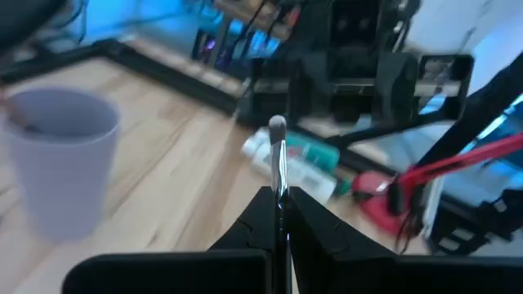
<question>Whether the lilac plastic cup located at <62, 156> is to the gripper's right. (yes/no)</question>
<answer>no</answer>
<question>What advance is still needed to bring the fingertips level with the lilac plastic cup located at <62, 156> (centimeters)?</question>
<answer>7.5 cm</answer>
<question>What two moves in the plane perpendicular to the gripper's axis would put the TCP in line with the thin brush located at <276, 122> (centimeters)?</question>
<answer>0.4 cm to the left and 2.7 cm up</answer>
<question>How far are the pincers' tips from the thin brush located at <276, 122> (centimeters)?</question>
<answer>3.1 cm</answer>
